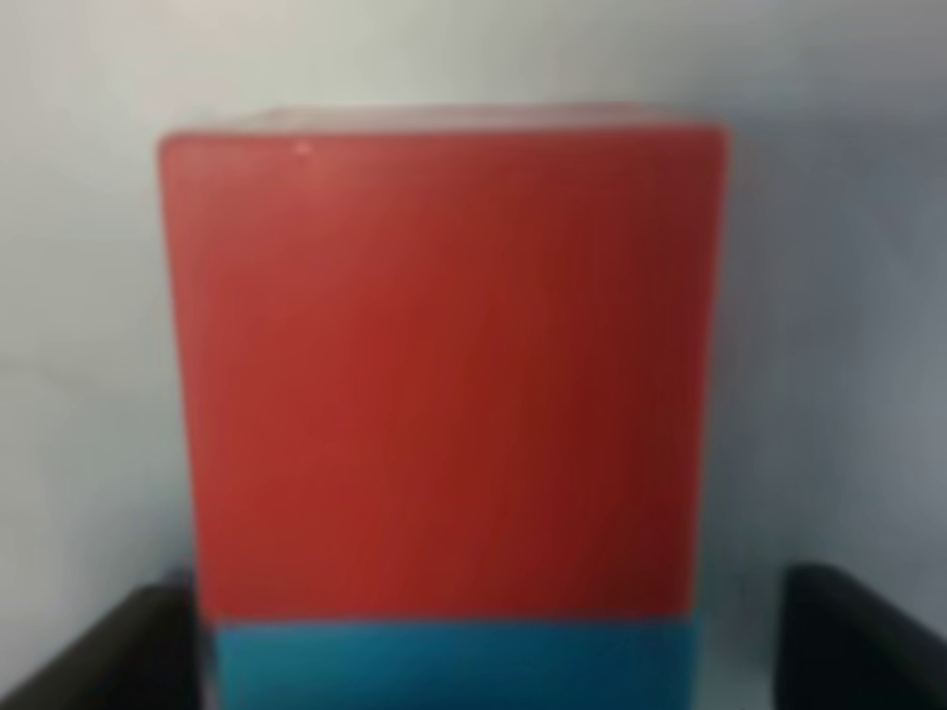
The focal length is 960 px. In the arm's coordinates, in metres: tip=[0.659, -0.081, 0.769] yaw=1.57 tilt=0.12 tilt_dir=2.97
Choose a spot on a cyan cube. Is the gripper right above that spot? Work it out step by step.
Cyan cube: at (449, 688)
Spot straight below the gripper: (464, 620)
Gap right in the image ≈ -0.004 m
Gap up in the image ≈ 0.008 m (measured parallel to the ground, though from here the point appears below the landing spot)
Image right, in the arm's axes = (cos(yaw), sin(yaw)) = (cos(1.57), sin(1.57)) = (0.001, 1.000)
Image up, in the arm's axes = (-sin(yaw), cos(yaw)) = (-1.000, 0.001)
Move = gap right * image right + gap up * image up = -0.004 * (0.001, 1.000) + 0.008 * (-1.000, 0.001) = (-0.008, -0.004) m
Goal = tip + move = (0.659, -0.081) + (-0.008, -0.004) = (0.651, -0.085) m
Distance to move = sqrt((-0.008)^2 + (-0.004)^2) = 0.009 m
Lined up (within 0.02 m)? 0.009 < 0.02, so yes
